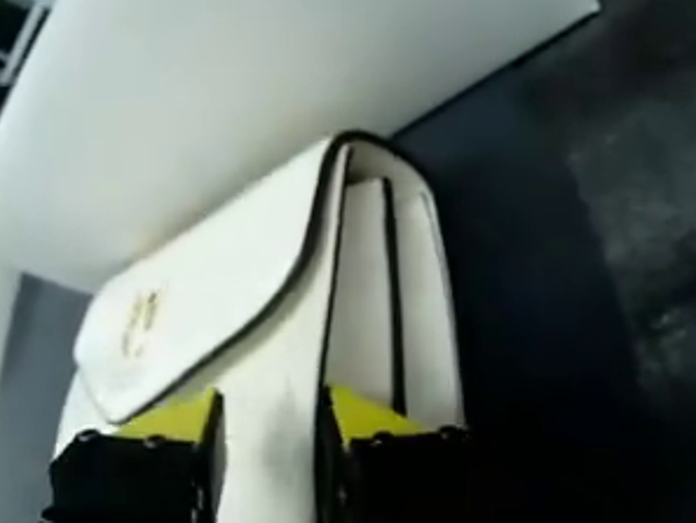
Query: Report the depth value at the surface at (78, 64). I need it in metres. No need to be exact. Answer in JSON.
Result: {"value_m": 0.16}
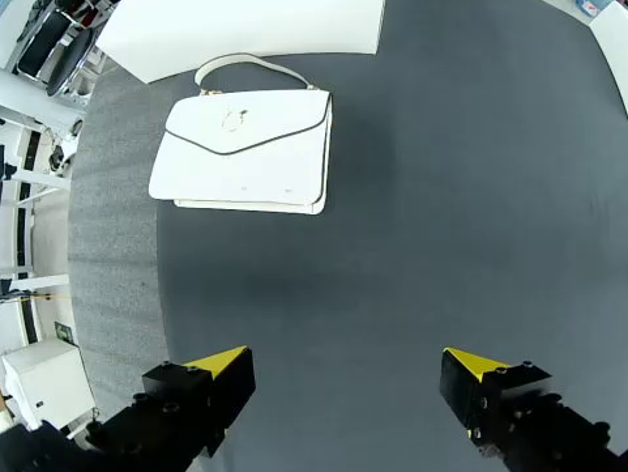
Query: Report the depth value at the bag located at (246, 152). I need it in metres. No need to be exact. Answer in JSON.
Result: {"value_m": 0.26}
